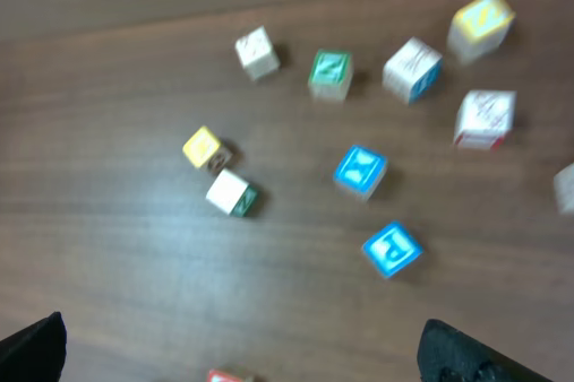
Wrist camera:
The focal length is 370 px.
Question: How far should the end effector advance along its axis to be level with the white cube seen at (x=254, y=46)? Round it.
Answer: 0.31 meters

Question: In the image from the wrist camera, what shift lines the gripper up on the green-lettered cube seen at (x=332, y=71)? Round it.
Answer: right: 0.08 meters and up: 0.04 meters

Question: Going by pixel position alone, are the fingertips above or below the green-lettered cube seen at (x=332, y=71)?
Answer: below

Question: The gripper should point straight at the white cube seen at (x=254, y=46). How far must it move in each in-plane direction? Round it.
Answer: right: 0.01 meters and up: 0.06 meters

